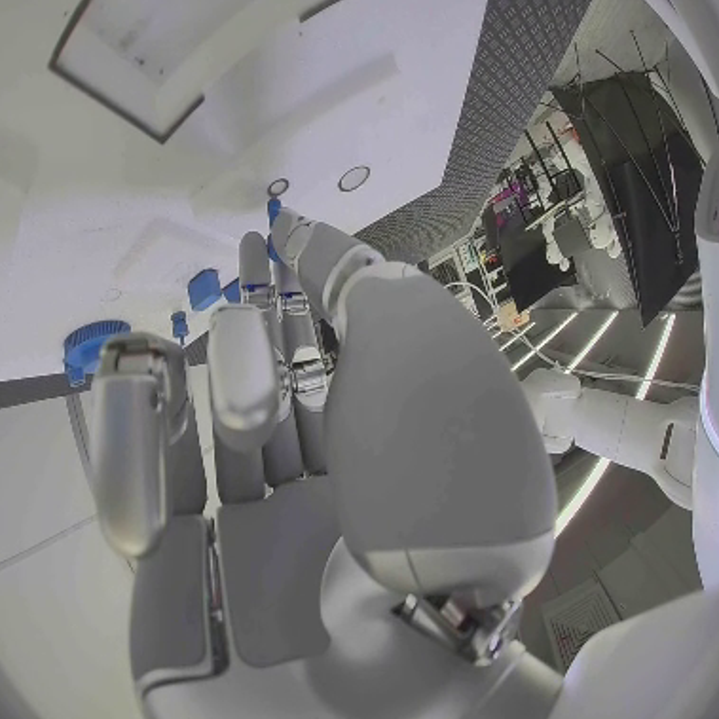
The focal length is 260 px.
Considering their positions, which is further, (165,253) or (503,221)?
(503,221)

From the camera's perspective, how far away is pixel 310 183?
0.130 m

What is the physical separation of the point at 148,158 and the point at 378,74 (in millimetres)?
100

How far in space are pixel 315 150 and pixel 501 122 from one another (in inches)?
6.69

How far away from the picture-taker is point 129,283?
0.389 ft

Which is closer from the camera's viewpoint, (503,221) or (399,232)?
(399,232)

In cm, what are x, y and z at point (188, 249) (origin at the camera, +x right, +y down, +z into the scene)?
(-10.3, -5.1, 12.6)

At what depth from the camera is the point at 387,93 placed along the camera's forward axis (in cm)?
9.4

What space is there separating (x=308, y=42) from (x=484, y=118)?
0.527 ft

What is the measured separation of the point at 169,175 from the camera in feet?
0.251

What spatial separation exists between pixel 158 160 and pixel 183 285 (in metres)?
0.103

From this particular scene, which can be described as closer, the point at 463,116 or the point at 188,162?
the point at 188,162

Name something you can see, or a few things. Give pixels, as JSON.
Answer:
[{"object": "blue gear", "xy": [92, 342]}, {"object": "small blue peg", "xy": [274, 213]}, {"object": "white task board", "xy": [92, 152]}]

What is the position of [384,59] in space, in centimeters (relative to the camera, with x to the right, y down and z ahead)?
(1.2, -9.9, 7.5)

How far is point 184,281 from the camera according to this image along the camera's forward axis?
15.2cm

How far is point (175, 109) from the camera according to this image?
44 mm

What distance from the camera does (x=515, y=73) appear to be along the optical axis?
105 mm

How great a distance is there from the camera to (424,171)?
185 millimetres
